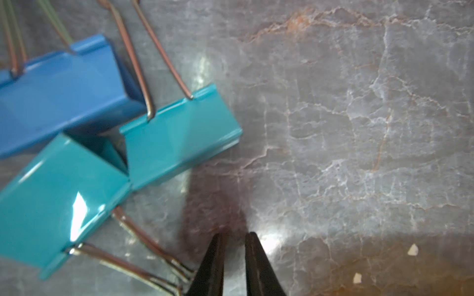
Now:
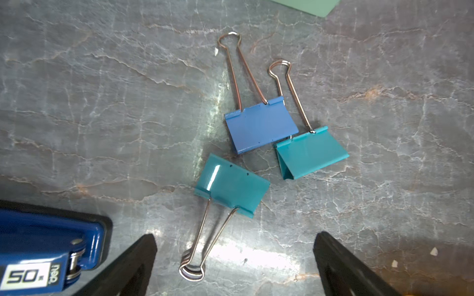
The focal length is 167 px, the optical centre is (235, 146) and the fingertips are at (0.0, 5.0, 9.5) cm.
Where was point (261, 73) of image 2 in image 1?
[85, 3]
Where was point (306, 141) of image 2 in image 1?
[179, 116]
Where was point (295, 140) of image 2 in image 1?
[160, 115]
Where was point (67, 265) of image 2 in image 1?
out of view
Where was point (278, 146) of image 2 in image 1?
[123, 132]
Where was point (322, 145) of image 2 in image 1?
[206, 117]
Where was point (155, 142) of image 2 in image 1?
out of view
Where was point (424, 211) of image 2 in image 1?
[396, 197]
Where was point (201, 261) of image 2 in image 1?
out of view
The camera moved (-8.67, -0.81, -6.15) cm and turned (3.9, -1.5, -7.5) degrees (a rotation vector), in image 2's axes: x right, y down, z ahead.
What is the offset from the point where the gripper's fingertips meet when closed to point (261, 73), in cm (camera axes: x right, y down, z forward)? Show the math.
Same point in image 1: (85, 3)
Lens distortion: small
Corrected for the turn = (85, 3) rotated by (-3.9, 1.5, 7.5) degrees = (118, 8)
Parallax in x = 118 − 261 = -143 px
Pixels from centre = 118 − 235 = -117 px
Depth = (focal length × move right − pixels from centre × move ahead) ÷ parallax = (167 × (-8.67) − (-117) × (-6.15)) ÷ (-143) = (-1447.89 − 719.55) ÷ (-143) = -2167.44 ÷ (-143) = 15.2 cm
Right of the camera ≈ 2.4 cm
Down from the camera ≈ -6.3 cm
Offset = (right, down, depth) − fingertips = (2.4, -6.3, 15.2) − (0.0, 5.0, 9.5) = (2.4, -11.3, 5.7) cm
Between the fingers? no
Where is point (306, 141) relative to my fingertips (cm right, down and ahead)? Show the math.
Same point in image 1: (179, 116)
Lens distortion: small
Corrected for the turn = (179, 116) rotated by (-3.9, 1.5, 7.5) degrees = (188, 121)
Parallax in x = 188 − 306 = -118 px
Pixels from centre = 188 − 235 = -47 px
Depth = (focal length × move right − pixels from centre × move ahead) ÷ parallax = (167 × (-8.67) − (-47) × (-6.15)) ÷ (-118) = (-1447.89 − 289.05) ÷ (-118) = -1736.94 ÷ (-118) = 14.7 cm
Right of the camera = (x − centre x) × depth ÷ focal length = (306 − 235) × 14.7 ÷ 167 = 6.2 cm
Down from the camera = (y − centre y) × depth ÷ focal length = (141 − 146) × 14.7 ÷ 167 = -0.4 cm
Offset = (right, down, depth) − fingertips = (6.2, -0.4, 14.7) − (0.0, 5.0, 9.5) = (6.2, -5.4, 5.2) cm
Between the fingers? no
